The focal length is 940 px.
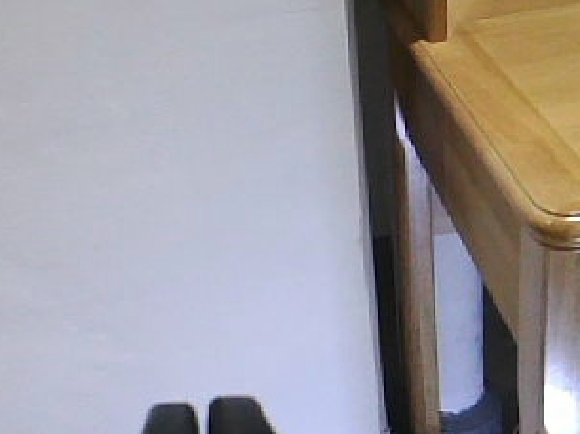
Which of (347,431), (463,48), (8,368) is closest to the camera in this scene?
(463,48)

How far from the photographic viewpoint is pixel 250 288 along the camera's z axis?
89.3 centimetres

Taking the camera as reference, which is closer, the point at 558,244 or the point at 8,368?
the point at 558,244

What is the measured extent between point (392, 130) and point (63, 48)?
14.94 inches

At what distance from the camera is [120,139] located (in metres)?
0.80

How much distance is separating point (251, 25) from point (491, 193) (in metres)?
0.25

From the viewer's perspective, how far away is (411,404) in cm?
125.7

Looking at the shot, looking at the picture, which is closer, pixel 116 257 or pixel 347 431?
pixel 116 257

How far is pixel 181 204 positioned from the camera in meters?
0.84

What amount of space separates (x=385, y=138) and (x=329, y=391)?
10.93 inches

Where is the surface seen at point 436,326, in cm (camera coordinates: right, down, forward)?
(18.4, 13.9, 121.7)

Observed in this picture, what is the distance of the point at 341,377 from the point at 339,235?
0.17m

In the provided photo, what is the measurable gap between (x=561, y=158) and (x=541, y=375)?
0.469ft

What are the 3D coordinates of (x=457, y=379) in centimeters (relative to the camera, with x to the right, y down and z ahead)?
(22.3, 21.9, 129.5)

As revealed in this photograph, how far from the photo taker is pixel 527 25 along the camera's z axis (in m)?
0.80

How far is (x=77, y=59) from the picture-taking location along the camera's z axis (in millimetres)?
764

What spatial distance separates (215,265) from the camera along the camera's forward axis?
2.872ft

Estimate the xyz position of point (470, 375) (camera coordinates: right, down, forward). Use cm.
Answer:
(24.1, 21.4, 130.0)

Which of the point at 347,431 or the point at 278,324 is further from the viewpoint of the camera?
the point at 347,431

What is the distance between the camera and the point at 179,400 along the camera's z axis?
0.95m

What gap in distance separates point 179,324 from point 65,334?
0.365ft

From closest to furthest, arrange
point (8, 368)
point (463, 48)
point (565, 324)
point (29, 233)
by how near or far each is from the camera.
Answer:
1. point (565, 324)
2. point (463, 48)
3. point (29, 233)
4. point (8, 368)

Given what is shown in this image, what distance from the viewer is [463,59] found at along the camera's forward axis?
0.75 metres
